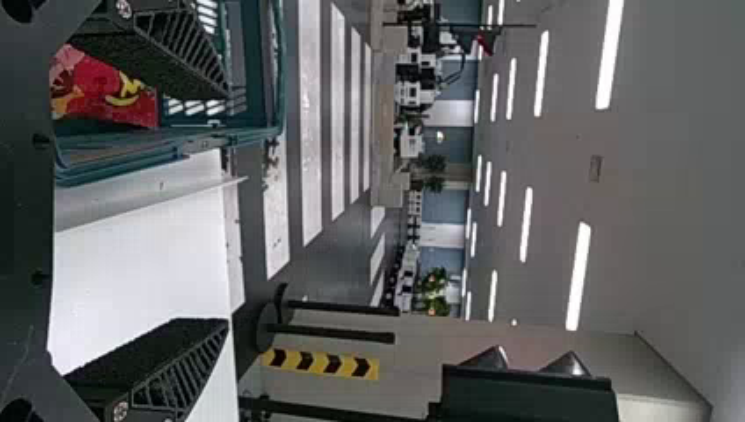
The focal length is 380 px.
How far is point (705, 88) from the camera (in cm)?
231.8
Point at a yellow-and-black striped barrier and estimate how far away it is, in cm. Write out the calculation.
Pixel: (308, 363)
Edge pixels: (262, 357), (379, 370)
Size in the image = √((379 − 262)² + (370 − 357)²) = 118 px
Physical size ≈ 78.7 cm
Distance from the camera = focal length × physical size ÷ size in the image = 380 × 78.7 ÷ 118 = 253.4 cm
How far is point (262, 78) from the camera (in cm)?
42.1
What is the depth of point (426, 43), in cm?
901.3
